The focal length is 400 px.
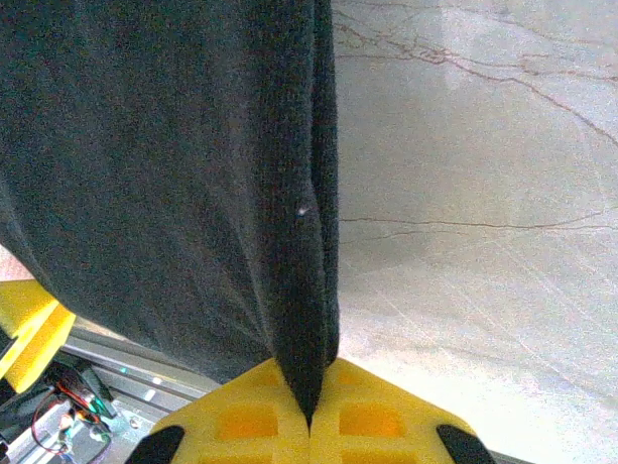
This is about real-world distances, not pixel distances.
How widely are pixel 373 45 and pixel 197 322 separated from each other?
10.9cm

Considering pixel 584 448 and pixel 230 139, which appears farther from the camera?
pixel 584 448

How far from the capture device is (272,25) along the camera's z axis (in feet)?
0.22

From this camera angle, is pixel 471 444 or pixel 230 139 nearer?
pixel 471 444

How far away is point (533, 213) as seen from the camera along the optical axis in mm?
88

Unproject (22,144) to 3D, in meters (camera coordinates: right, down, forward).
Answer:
(-0.114, -0.035, 0.154)

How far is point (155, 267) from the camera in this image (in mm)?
145

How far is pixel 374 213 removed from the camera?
0.11 metres

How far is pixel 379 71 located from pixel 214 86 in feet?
0.12

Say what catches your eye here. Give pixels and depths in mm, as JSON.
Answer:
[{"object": "t-shirt", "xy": [155, 160], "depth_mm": 120}]

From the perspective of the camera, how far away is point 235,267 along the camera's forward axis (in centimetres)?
11.7

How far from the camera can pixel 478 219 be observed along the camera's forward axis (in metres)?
0.10

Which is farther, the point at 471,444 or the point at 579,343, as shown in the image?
the point at 579,343

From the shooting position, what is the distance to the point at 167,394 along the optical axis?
10.81 inches

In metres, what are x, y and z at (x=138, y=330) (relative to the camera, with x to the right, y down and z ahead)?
(-0.077, 0.044, 0.176)

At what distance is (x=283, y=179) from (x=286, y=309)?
2.5 cm

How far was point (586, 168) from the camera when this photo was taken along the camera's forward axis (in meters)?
0.08

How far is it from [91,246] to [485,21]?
0.16 meters
